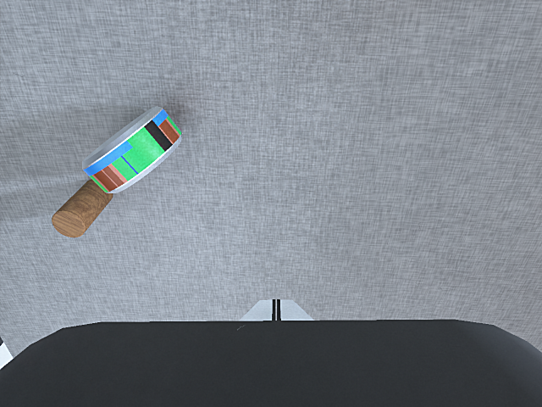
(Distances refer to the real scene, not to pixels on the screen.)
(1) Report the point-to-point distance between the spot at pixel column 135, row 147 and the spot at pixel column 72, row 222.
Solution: 11.6 cm
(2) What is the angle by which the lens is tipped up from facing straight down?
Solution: 32°
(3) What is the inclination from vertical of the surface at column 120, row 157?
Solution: 73°
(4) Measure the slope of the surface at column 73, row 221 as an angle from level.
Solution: 1°
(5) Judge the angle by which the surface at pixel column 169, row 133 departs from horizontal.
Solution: 80°
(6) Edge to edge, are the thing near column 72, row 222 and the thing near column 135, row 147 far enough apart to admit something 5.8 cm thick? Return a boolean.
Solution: false
